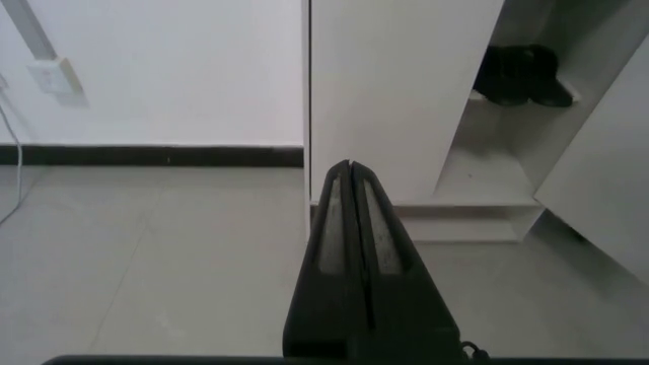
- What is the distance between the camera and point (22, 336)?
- 0.581 m
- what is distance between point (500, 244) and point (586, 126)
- 0.311 m
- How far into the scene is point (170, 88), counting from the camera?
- 0.722 m
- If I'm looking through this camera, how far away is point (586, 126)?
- 0.516 m
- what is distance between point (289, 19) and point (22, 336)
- 0.746 m
